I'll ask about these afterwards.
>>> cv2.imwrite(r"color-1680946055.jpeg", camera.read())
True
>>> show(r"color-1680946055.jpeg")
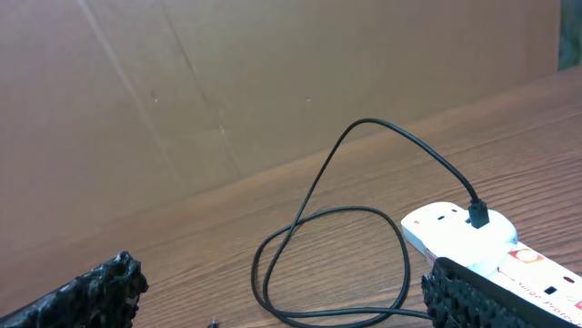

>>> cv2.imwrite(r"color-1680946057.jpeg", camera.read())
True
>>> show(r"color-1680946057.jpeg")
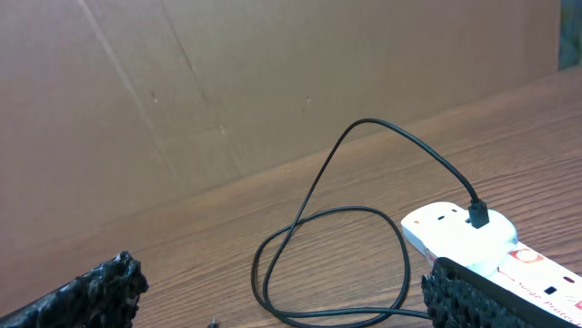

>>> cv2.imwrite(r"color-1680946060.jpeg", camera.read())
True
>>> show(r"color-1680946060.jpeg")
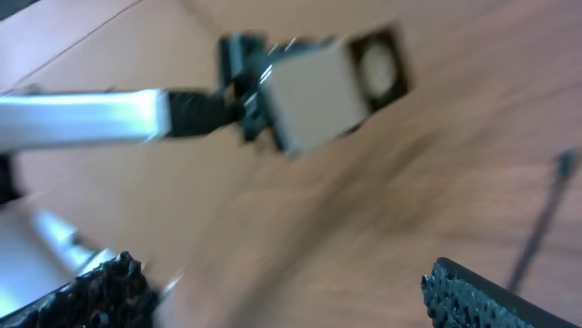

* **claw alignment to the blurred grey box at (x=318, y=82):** 23 millimetres to the right and 31 millimetres up.
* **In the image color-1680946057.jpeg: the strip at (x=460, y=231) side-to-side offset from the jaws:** 147 millimetres to the right.
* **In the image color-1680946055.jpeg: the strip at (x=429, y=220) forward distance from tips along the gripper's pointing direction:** 191 millimetres.
